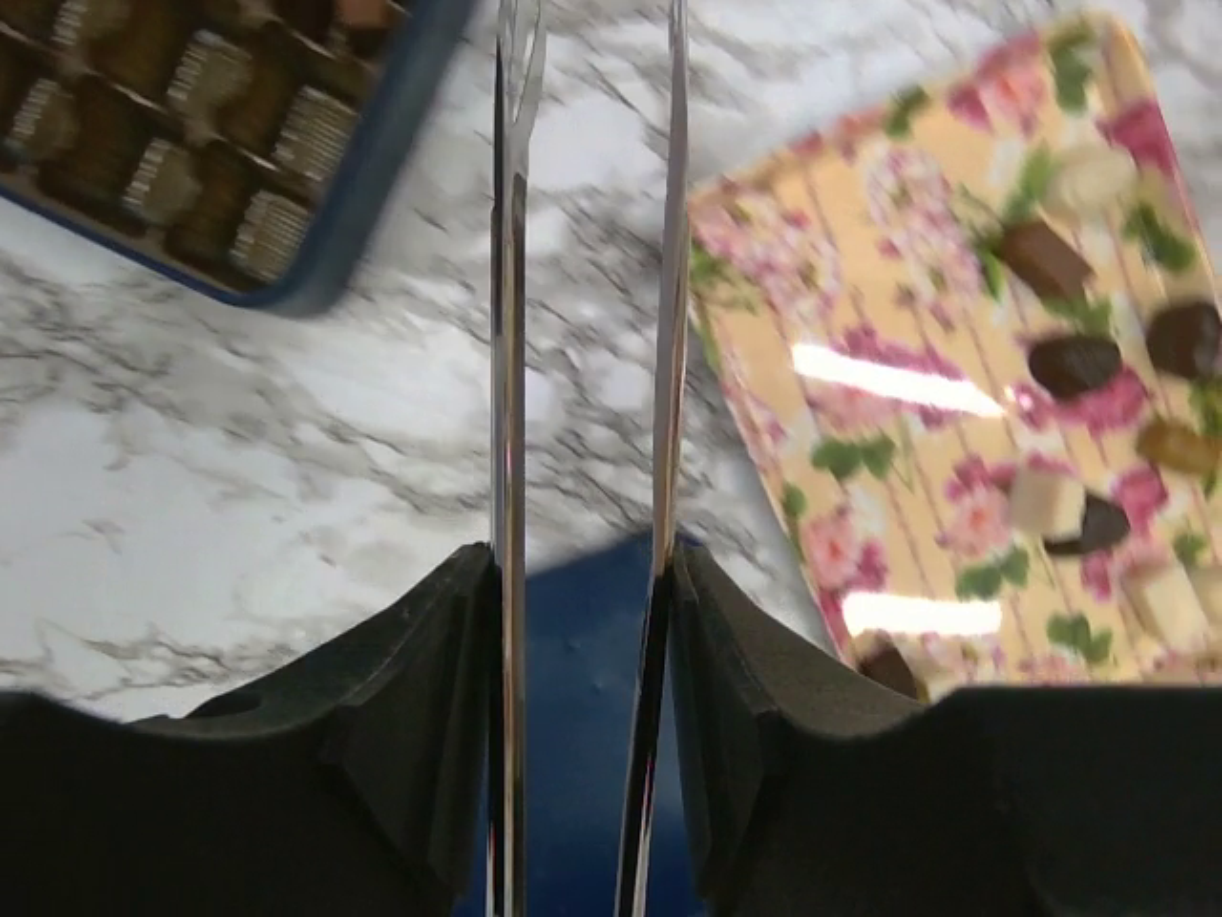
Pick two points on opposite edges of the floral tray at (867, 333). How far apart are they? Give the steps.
Actual span ≈ 18.4 cm
Opposite edges: (760, 474), (1145, 349)
Apparent span = √((1145 − 760)² + (474 − 349)²) = 405 px
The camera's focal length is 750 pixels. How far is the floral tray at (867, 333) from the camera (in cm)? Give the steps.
Depth = focal length × actual span ÷ apparent span = 750 × 18.4 ÷ 405 = 34.1 cm
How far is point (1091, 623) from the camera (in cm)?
34.3
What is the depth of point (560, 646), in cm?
32.5
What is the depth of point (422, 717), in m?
0.086
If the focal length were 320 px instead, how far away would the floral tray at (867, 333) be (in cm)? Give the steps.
Depth = focal length × actual span ÷ apparent span = 320 × 18.4 ÷ 405 = 14.5 cm
